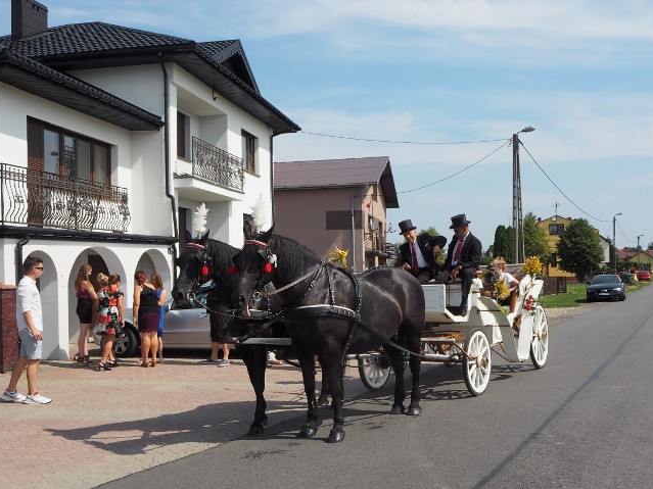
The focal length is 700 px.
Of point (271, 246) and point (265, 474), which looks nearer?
point (265, 474)

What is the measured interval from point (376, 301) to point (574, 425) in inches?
95.5

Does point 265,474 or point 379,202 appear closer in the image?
point 265,474

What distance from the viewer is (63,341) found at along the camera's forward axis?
13.6m

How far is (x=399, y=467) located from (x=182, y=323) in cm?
895

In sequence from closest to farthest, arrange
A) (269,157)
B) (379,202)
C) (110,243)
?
(110,243) → (269,157) → (379,202)

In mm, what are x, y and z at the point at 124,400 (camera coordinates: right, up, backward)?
(-2693, -2086, -9486)

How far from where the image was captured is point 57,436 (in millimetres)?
7469

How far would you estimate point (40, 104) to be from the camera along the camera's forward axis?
14774 millimetres

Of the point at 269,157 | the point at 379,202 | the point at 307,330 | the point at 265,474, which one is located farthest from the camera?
the point at 379,202

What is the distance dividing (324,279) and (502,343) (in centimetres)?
443

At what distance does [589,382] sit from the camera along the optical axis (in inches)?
388

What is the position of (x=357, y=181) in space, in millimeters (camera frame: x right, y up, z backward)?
(1582, 3256, -35904)

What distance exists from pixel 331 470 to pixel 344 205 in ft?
99.7

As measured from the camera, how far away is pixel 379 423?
25.1 ft

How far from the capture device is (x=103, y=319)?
1243 centimetres

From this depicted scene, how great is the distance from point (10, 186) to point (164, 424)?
7514mm

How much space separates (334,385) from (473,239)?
344 cm

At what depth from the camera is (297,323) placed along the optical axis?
22.5 ft

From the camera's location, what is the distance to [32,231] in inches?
505

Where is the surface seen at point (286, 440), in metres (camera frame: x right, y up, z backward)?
(-0.39, -1.95, -6.97)

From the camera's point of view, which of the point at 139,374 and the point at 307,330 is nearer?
the point at 307,330

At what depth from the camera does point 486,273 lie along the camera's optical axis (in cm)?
1083
